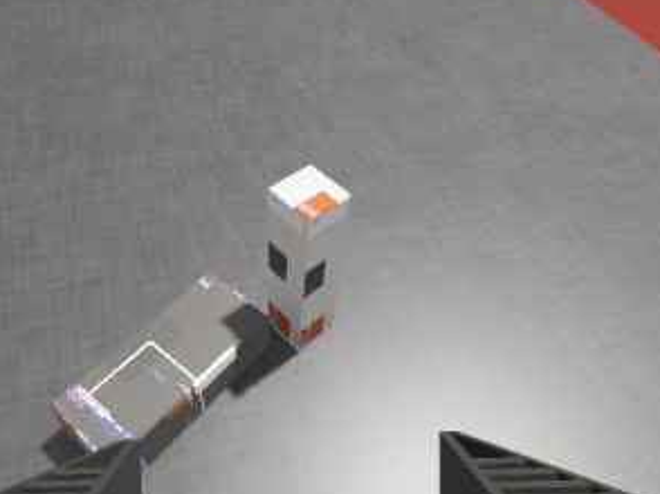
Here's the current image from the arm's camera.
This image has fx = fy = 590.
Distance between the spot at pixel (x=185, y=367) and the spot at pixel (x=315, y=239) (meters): 0.085 m
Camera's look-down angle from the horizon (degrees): 48 degrees
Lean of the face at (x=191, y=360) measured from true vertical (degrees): 90 degrees
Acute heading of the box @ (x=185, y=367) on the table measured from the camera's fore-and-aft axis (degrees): 32 degrees
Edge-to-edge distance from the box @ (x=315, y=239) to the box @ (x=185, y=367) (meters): 0.009 m
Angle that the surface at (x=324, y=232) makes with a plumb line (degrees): 0 degrees
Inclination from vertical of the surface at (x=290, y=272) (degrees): 0 degrees
